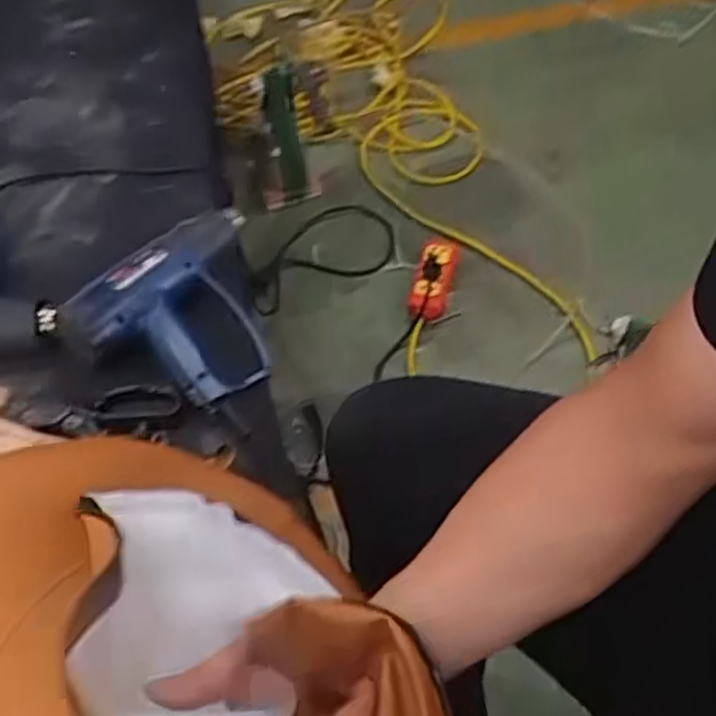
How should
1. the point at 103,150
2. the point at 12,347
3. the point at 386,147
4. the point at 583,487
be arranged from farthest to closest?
the point at 386,147 > the point at 103,150 > the point at 12,347 > the point at 583,487

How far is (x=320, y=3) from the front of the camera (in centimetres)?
176.6

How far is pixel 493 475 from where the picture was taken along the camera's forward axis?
0.466 m

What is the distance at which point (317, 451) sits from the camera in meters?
1.158

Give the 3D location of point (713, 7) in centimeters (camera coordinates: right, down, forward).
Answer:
(75.5, -74.4, 162.3)

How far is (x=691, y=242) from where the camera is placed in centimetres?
162.8

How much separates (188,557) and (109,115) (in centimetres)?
73.4

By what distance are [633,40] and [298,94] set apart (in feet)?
2.327

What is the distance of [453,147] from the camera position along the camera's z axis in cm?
146.4

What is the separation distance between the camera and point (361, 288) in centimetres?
129.8

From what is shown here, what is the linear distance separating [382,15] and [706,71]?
2.328ft

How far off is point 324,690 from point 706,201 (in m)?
1.527

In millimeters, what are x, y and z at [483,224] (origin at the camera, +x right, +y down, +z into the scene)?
(246, -261, 1497)

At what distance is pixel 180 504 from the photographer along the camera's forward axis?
60.2 centimetres

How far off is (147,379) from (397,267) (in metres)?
0.643

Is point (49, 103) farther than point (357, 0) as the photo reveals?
No

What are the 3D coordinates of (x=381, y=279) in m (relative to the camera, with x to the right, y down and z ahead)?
(0.041, -0.134, 1.308)

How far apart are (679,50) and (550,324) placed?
2.612 ft

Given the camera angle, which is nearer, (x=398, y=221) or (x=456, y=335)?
(x=456, y=335)

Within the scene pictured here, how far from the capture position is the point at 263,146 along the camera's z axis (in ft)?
4.511

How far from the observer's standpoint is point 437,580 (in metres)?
0.453

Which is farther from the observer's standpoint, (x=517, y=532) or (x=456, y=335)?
(x=456, y=335)

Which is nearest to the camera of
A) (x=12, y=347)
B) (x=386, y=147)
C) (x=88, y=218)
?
(x=12, y=347)
